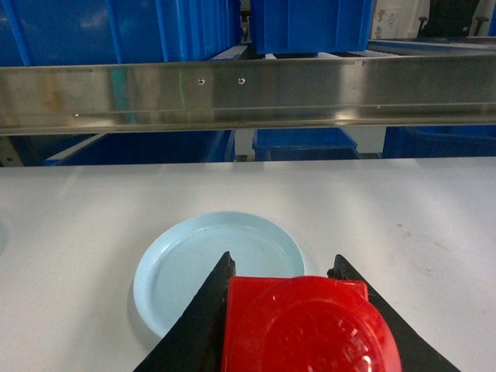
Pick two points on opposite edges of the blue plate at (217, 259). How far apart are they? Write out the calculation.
Physical span ≈ 18.4 cm
Endpoints: (134, 296), (283, 230)
Span in the image = √((283 − 134)² + (296 − 230)²) = 163 px
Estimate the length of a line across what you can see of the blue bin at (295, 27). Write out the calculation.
Physical span ≈ 31.8 cm
Endpoints: (250, 27), (370, 27)
Span in the image = 370 − 250 = 120 px
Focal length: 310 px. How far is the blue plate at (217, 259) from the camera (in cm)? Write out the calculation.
Depth = focal length × physical span ÷ span in the image = 310 × 18.4 ÷ 163 = 35.0 cm
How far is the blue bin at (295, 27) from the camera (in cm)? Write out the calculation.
Depth = focal length × physical span ÷ span in the image = 310 × 31.8 ÷ 120 = 82.2 cm
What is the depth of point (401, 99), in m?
0.455
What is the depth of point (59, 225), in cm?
43.3
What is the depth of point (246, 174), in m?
0.524
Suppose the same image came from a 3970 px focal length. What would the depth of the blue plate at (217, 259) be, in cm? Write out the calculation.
Depth = focal length × physical span ÷ span in the image = 3970 × 18.4 ÷ 163 = 448.1 cm
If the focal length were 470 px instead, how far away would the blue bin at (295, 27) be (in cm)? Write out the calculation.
Depth = focal length × physical span ÷ span in the image = 470 × 31.8 ÷ 120 = 124.5 cm
